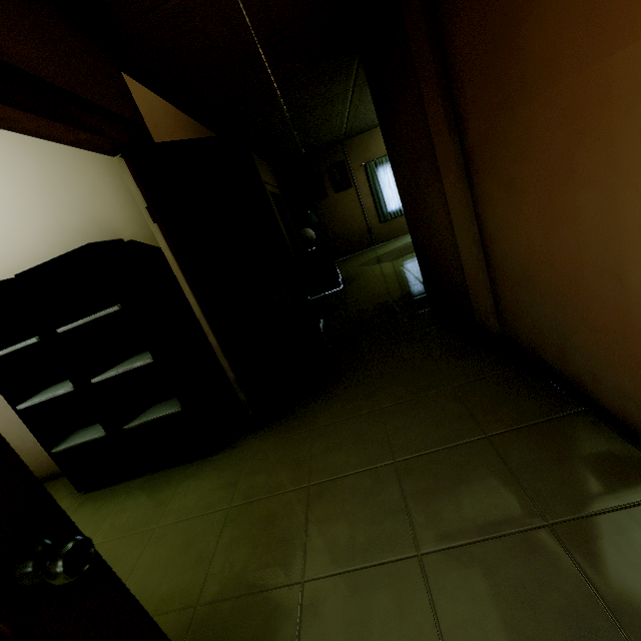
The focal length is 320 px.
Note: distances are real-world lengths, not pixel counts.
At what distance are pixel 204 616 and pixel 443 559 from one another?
1.03 metres

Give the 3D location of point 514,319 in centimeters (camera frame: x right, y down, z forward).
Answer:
(126, 0, 209)

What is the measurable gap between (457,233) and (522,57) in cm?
125

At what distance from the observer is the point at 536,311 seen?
5.87 ft

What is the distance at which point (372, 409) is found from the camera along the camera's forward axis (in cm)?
225

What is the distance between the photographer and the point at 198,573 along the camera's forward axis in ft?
5.12

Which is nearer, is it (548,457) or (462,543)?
(462,543)

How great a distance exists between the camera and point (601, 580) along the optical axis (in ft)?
3.33

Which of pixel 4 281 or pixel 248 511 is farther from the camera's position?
pixel 4 281

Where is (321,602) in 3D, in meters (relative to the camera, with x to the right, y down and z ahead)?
(0.00, 1.10, 1.25)

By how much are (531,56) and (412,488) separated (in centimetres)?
188

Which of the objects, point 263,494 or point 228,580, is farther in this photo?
point 263,494

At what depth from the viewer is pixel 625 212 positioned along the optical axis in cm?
104

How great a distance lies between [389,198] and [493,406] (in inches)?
307

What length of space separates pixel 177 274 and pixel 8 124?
108cm

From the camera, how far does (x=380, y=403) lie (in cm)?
228

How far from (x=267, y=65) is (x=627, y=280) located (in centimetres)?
344

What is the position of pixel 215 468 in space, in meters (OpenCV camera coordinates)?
(-0.75, 1.05, 2.29)

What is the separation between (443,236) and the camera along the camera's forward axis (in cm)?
293

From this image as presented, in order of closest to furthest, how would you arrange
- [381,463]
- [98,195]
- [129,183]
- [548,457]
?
[548,457] → [381,463] → [129,183] → [98,195]

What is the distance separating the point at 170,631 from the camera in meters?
1.36

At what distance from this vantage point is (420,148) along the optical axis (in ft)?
8.96

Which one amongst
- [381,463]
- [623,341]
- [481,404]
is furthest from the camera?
[481,404]
